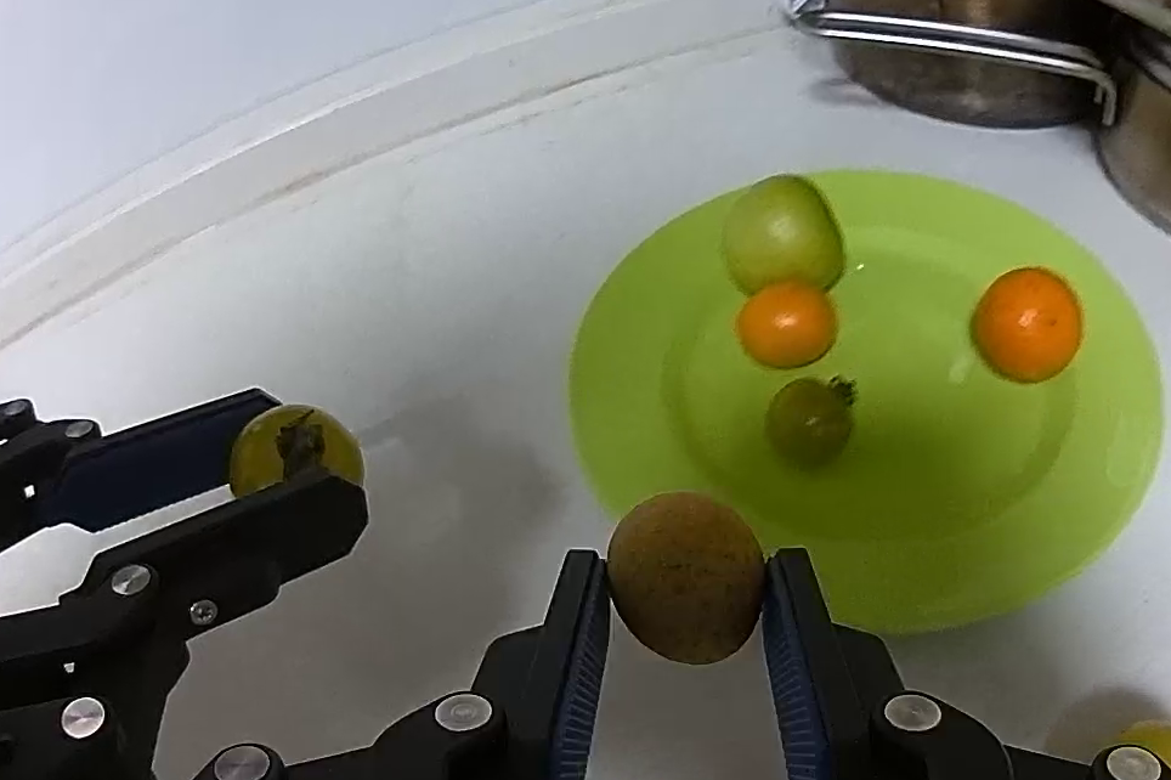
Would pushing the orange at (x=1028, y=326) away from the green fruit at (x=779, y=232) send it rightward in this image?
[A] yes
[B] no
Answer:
[A] yes
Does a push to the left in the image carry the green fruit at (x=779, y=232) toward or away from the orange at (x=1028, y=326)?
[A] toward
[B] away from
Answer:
[B] away from
